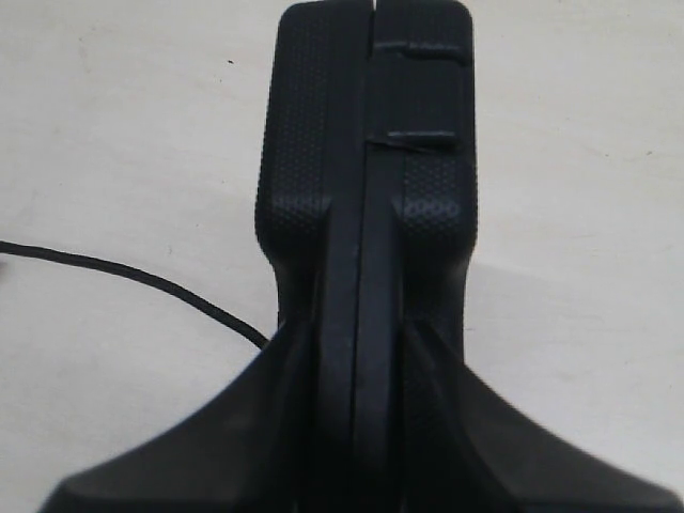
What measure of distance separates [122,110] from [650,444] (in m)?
0.42

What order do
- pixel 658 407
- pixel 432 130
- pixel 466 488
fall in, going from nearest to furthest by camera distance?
1. pixel 466 488
2. pixel 432 130
3. pixel 658 407

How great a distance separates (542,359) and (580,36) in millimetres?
255

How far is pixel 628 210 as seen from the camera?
0.36 metres

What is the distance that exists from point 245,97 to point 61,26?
0.18 meters

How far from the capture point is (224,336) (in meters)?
0.34

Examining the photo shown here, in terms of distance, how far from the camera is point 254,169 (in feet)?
1.27

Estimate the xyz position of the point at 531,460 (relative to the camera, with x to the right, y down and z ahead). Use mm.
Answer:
(23, 27, 64)

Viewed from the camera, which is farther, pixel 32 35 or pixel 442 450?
pixel 32 35

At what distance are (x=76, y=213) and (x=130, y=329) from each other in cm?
10.0

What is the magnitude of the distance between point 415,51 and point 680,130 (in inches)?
13.01

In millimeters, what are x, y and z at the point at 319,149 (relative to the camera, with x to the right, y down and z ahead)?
(-5, -20, 124)

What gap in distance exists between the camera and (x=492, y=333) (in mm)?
332

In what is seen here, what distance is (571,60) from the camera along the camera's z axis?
0.41 meters

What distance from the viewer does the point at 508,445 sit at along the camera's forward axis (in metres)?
0.07

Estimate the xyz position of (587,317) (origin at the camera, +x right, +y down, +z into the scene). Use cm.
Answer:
(15.5, 5.2, 33.3)

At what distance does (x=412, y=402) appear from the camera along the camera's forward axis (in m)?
0.10

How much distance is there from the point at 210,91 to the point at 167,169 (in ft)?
0.24

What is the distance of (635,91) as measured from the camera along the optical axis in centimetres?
39.2

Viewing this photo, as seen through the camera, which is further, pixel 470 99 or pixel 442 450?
pixel 470 99

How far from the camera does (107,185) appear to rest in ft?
1.28

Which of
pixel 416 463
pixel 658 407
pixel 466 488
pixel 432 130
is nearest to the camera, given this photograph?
pixel 466 488
